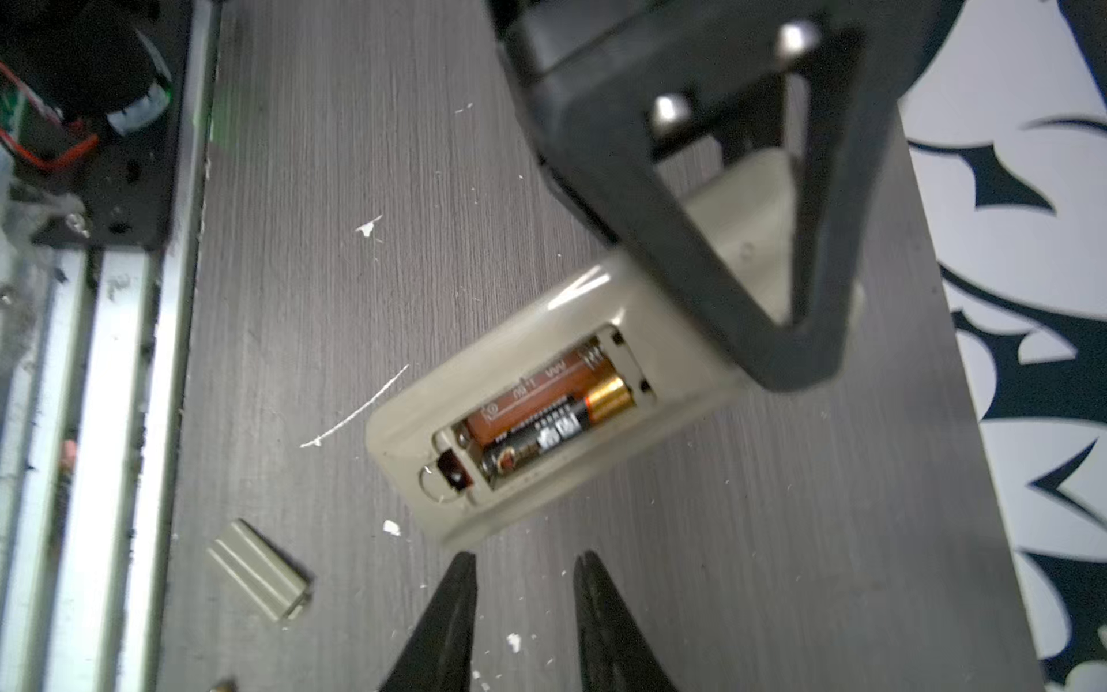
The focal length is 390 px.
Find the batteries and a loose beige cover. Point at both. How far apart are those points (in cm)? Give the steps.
Batteries: at (557, 428), depth ~ 10.3 cm
Loose beige cover: at (260, 570), depth ~ 22.0 cm
Offset in the image plane ~ 18.7 cm
Depth offset = 22.0 - 10.3 = 11.7 cm
Straight-line distance = sqrt(offset in the image plane**2 + depth offset**2) = sqrt(18.7**2 + 11.7**2) = 22.1 cm
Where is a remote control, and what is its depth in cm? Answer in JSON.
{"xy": [413, 413], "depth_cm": 10.5}
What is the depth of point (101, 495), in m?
0.212
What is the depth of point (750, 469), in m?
0.324
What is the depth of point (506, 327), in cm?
10.0
